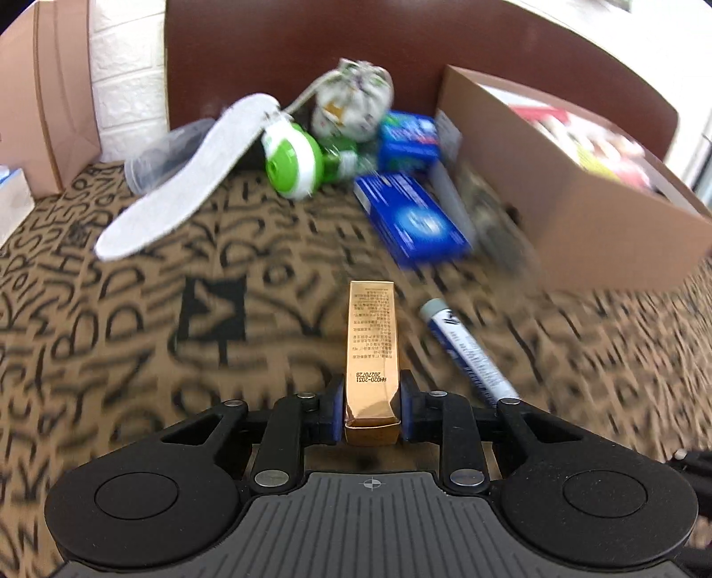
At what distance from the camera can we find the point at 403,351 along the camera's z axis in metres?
0.190

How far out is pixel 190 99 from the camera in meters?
0.311

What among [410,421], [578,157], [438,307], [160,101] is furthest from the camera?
[160,101]

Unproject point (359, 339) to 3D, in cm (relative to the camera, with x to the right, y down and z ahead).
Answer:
(-0.5, 1.6, 14.2)

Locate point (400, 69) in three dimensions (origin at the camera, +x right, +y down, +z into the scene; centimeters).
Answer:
(3.7, -28.2, 32.8)

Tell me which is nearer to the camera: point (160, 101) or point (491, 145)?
point (491, 145)

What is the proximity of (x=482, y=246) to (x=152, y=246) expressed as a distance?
25.9 centimetres

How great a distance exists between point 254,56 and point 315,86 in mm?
121

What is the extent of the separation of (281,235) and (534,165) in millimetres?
193

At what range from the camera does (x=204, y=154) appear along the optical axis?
0.875ft

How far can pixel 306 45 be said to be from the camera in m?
0.292

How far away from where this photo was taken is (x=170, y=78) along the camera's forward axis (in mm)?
283

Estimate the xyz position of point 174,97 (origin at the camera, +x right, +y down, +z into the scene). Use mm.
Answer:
(-245, -256, 302)

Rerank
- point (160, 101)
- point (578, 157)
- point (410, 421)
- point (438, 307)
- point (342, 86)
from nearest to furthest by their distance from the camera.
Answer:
point (410, 421), point (438, 307), point (578, 157), point (342, 86), point (160, 101)

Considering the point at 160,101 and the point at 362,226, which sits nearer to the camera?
the point at 362,226

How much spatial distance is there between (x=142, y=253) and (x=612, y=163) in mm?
450

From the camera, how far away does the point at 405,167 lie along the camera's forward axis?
11.93 inches

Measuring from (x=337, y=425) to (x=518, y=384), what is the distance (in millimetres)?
134

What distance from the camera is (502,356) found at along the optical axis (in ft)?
0.655

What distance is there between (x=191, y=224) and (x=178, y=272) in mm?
53

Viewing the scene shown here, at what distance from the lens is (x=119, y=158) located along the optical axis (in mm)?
345

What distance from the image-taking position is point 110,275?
0.194m

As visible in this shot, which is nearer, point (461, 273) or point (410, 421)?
point (410, 421)
